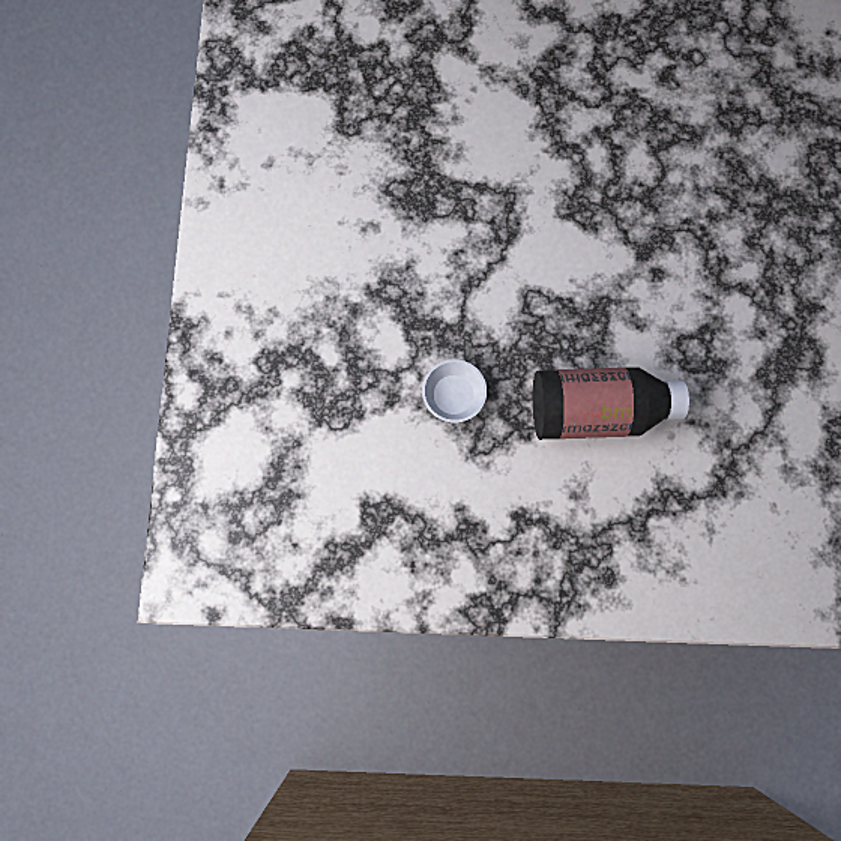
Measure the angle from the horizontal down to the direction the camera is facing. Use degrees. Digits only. 79
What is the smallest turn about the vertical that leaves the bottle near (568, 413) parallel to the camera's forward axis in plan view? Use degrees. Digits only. 88
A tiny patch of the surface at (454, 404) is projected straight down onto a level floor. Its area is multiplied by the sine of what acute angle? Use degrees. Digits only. 89
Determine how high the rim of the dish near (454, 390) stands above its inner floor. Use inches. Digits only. 0.5
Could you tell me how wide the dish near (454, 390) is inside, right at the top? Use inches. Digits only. 1.9
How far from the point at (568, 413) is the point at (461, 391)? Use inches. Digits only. 3.7
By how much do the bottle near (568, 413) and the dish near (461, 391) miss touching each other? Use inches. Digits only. 1.5
